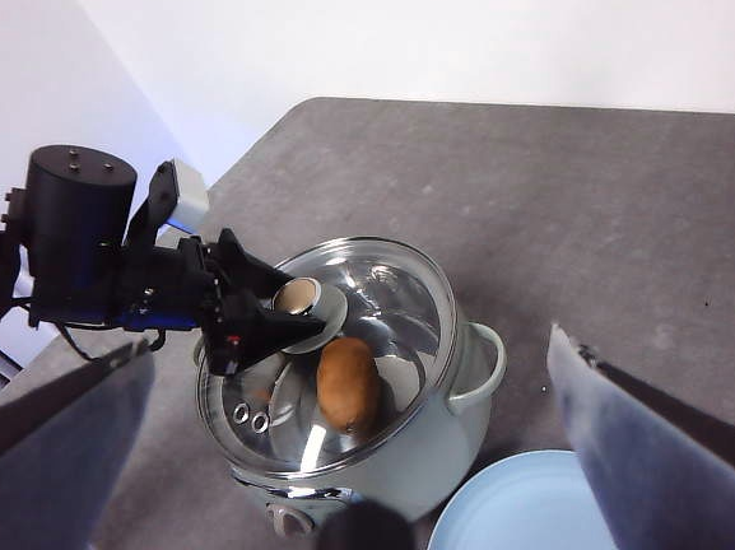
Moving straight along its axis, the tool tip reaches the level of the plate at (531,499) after 0.246 metres.
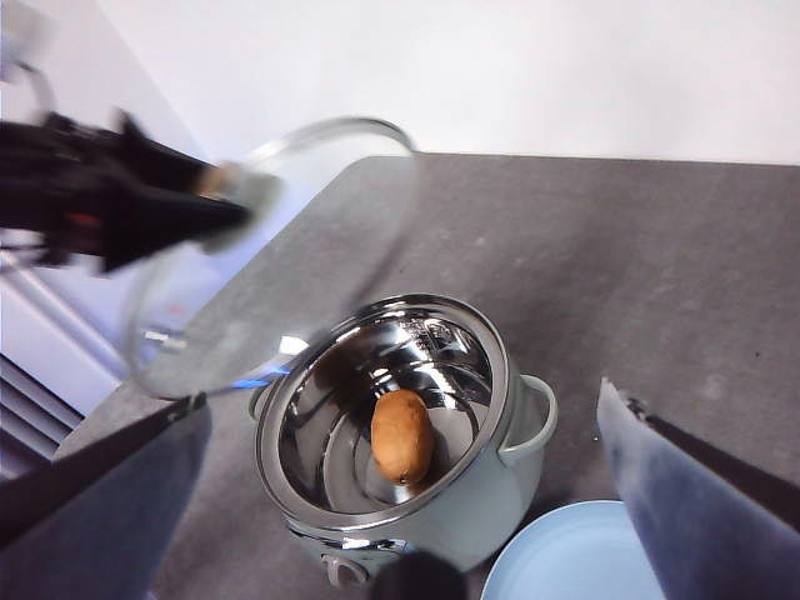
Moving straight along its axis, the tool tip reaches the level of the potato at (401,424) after 0.302 metres.
